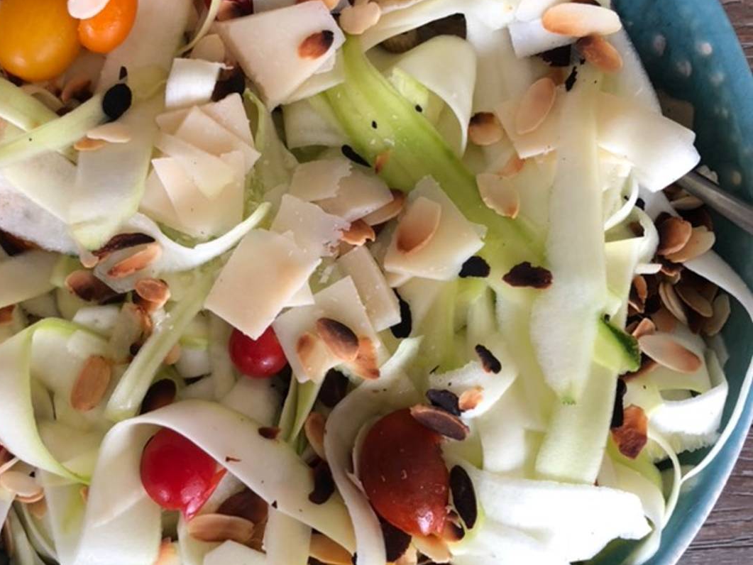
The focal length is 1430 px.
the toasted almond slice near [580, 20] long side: 0.02 m
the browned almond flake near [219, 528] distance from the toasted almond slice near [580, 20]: 0.15 m
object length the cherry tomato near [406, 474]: 0.03 m
